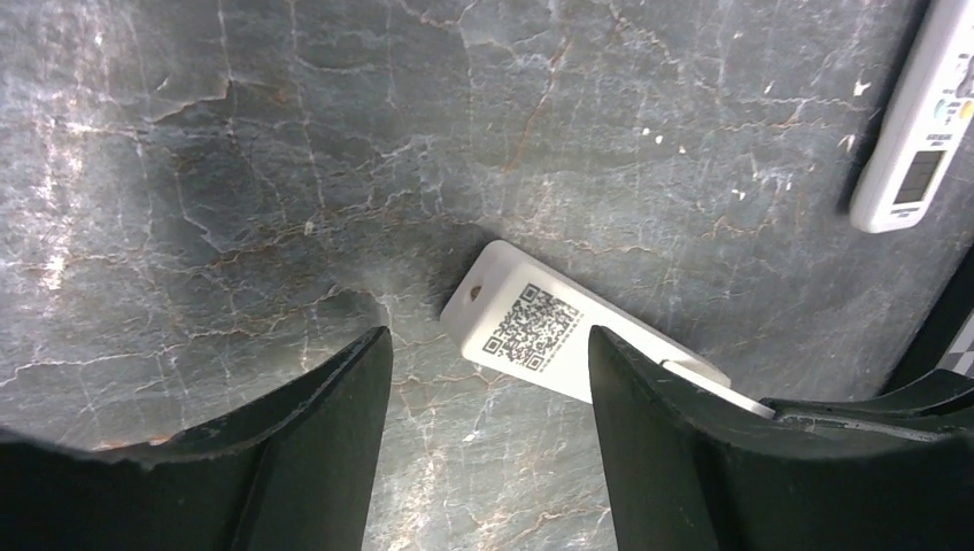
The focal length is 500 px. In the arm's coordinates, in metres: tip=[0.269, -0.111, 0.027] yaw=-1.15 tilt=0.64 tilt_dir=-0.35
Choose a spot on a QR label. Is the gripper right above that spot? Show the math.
QR label: at (525, 341)
Going straight down, the gripper lands at: (488, 339)
Error right in the picture ≈ 0.013 m
Error up in the picture ≈ -0.005 m
Picture right, in the arm's axes = (cos(yaw), sin(yaw)) = (cos(-1.15), sin(-1.15)) = (0.408, -0.913)
Picture up, in the arm's axes = (-sin(yaw), cos(yaw)) = (0.913, 0.408)
Move = error right × picture right + error up × picture up = 0.013 × (0.408, -0.913) + (-0.005) × (0.913, 0.408) = (0.001, -0.014) m
New position = tip + move = (0.269, -0.111) + (0.001, -0.014) = (0.270, -0.125) m
Length of the move = √(0.001² + (-0.014)²) = 0.014 m
Lined up (within 0.02 m)? 0.014 < 0.02, so yes
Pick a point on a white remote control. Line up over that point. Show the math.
White remote control: at (928, 115)
Going straight down, the gripper lands at: (488, 339)
Error right in the picture ≈ 0.214 m
Error up in the picture ≈ 0.053 m
Picture right, in the arm's axes = (cos(yaw), sin(yaw)) = (cos(-1.15), sin(-1.15)) = (0.408, -0.913)
Picture up, in the arm's axes = (-sin(yaw), cos(yaw)) = (0.913, 0.408)
Move = error right × picture right + error up × picture up = 0.214 × (0.408, -0.913) + 0.053 × (0.913, 0.408) = (0.136, -0.174) m
New position = tip + move = (0.269, -0.111) + (0.136, -0.174) = (0.405, -0.285) m
Length of the move = √(0.136² + (-0.174)²) = 0.221 m
Already lined up (within 0.02 m)? 0.221 ≥ 0.02, so no
